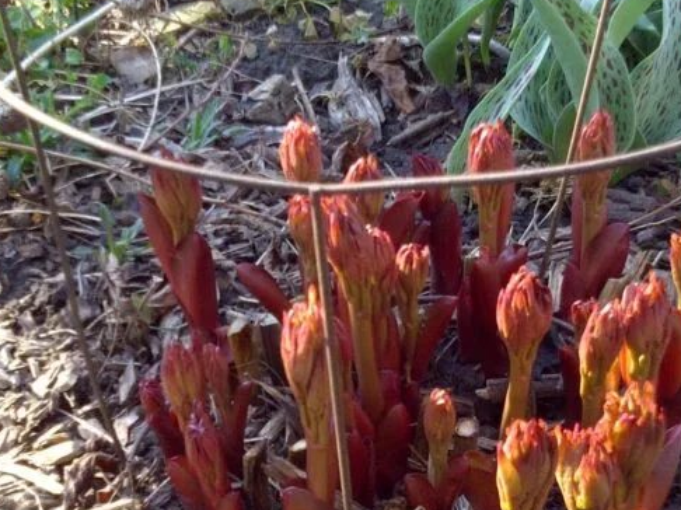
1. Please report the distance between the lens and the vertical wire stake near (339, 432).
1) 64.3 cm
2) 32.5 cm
1
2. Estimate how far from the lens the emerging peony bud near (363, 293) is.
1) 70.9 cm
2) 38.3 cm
1
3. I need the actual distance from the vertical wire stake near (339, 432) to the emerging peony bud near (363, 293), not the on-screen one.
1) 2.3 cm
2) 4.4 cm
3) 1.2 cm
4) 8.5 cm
4
